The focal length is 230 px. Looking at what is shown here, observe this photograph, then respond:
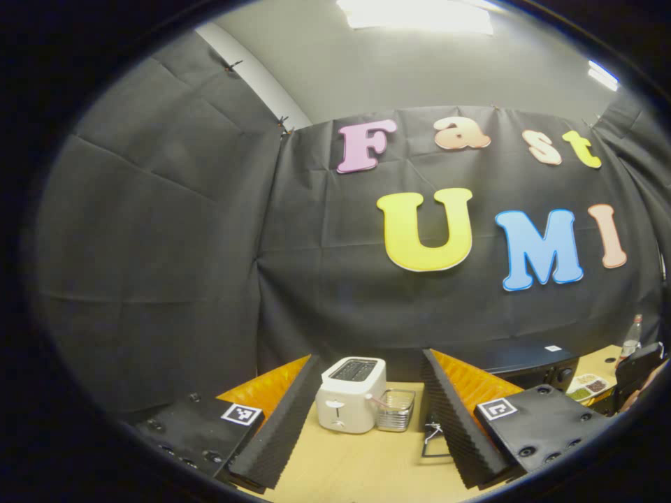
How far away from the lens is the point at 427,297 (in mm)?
662

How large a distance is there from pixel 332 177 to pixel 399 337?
0.778 m

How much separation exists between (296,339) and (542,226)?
1.061 metres

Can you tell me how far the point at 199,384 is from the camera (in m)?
0.483

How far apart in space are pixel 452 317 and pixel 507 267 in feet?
0.881

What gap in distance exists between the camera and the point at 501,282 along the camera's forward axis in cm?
57.5

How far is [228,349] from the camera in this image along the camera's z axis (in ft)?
2.078

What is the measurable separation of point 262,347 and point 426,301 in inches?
26.51

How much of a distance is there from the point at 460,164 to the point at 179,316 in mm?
1168

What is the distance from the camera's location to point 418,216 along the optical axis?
2.457 ft

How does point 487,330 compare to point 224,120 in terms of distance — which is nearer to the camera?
point 487,330

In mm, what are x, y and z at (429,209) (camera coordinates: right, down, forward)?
(335, -176, 742)

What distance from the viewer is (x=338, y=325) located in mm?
744

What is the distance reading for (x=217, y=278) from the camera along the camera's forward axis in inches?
26.86

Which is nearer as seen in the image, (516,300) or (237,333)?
(516,300)

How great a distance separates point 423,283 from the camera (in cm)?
67.9

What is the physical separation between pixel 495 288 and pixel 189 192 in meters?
1.074

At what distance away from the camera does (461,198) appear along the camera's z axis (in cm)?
69.9

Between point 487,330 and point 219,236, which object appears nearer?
point 487,330

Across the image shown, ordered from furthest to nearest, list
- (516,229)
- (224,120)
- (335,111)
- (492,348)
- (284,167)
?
(335,111)
(284,167)
(224,120)
(516,229)
(492,348)

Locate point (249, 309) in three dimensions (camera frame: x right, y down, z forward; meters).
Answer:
(-0.328, 0.245, 0.775)

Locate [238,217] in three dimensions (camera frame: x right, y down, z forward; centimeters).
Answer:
(-38.4, -15.1, 81.7)

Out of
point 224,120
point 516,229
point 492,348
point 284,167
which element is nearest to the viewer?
point 492,348
